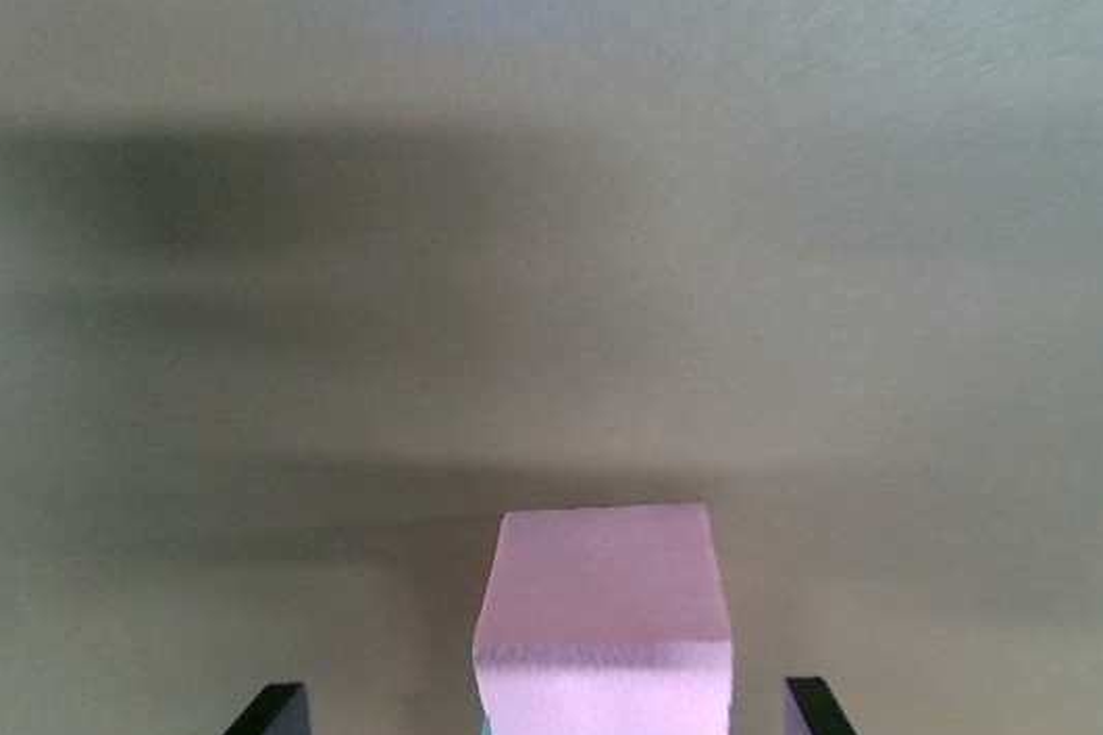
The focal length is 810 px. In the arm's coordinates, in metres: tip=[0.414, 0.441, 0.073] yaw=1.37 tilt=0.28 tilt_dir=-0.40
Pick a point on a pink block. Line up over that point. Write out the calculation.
Pink block: pixel (606, 665)
Where the gripper would land: (557, 632)
Offset right in the picture ≈ 0.011 m
Offset up in the picture ≈ -0.004 m
Picture right, in the arm's axes = (cos(yaw), sin(yaw)) = (cos(1.37), sin(1.37)) = (0.199, 0.980)
Picture up, in the arm's axes = (-sin(yaw), cos(yaw)) = (-0.980, 0.199)
Move = offset right * picture right + offset up * picture up = 0.011 * (0.199, 0.980) + (-0.004) * (-0.980, 0.199) = (0.006, 0.010) m
Goal = tip + move = (0.414, 0.441) + (0.006, 0.010) = (0.420, 0.451) m
Distance to move = sqrt(0.006^2 + 0.010^2) = 0.012 m
Lined up already (within 0.02 m)? 0.012 < 0.02, so yes
